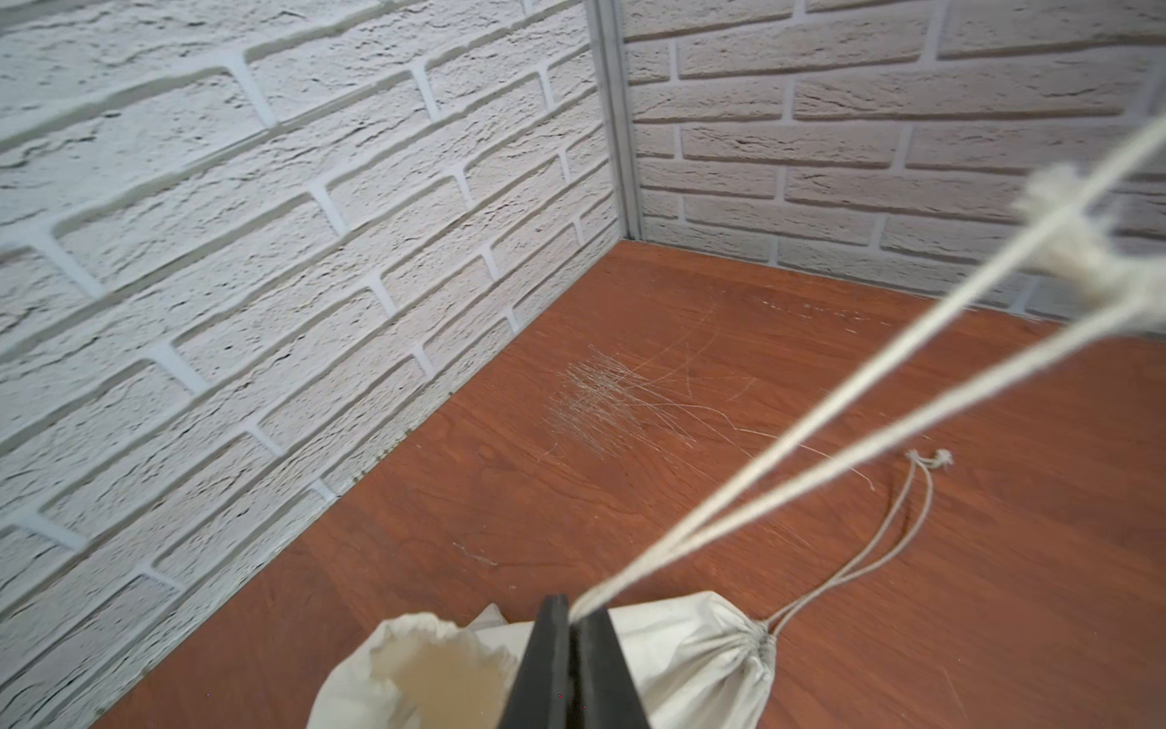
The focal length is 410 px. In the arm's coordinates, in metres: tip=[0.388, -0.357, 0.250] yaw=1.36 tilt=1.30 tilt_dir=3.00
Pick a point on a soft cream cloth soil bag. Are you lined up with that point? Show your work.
Soft cream cloth soil bag: pixel (686, 674)
Spot straight below the gripper: below the picture
Offset right in the picture ~ 0.020 m
Offset up in the picture ~ 0.029 m
Picture right, in the arm's axes = (cos(yaw), sin(yaw)) = (cos(1.36), sin(1.36)) = (0.209, 0.978)
Picture up, in the arm's axes = (-sin(yaw), cos(yaw)) = (-0.978, 0.209)
Move = offset right * picture right + offset up * picture up = 0.020 * (0.209, 0.978) + 0.029 * (-0.978, 0.209) = (-0.024, 0.026) m
Goal = tip + move = (0.388, -0.357) + (-0.024, 0.026) = (0.364, -0.331) m
Distance to move = sqrt((-0.024)**2 + 0.026**2) = 0.035 m
Lined up (within 0.02 m)? 0.035 >= 0.02, so no
